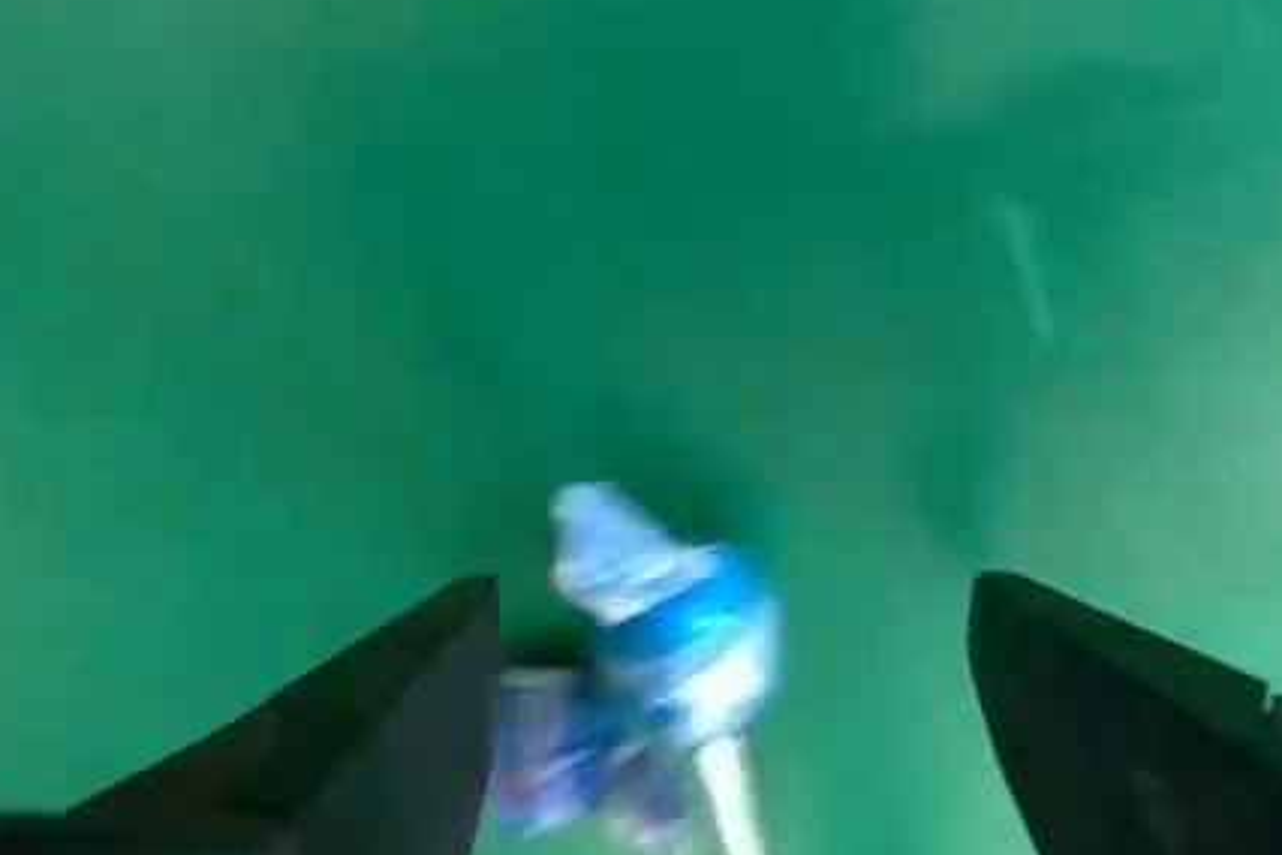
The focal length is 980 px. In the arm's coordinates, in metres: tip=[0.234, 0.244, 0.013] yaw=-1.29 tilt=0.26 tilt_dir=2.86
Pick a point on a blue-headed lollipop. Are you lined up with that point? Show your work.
Blue-headed lollipop: at (660, 669)
Going straight down, the gripper lands at: (761, 542)
Gap right in the picture ≈ -0.011 m
Gap up in the picture ≈ -0.009 m
Picture right, in the arm's axes = (cos(yaw), sin(yaw)) = (cos(-1.29), sin(-1.29)) = (0.277, -0.961)
Picture up, in the arm's axes = (-sin(yaw), cos(yaw)) = (0.961, 0.277)
Move = gap right * picture right + gap up * picture up = -0.011 * (0.277, -0.961) + (-0.009) * (0.961, 0.277) = (-0.012, 0.008) m
New position = tip + move = (0.234, 0.244) + (-0.012, 0.008) = (0.222, 0.252) m
Length of the move = sqrt((-0.012)^2 + 0.008^2) = 0.014 m
Lined up (within 0.02 m)? 0.014 < 0.02, so yes
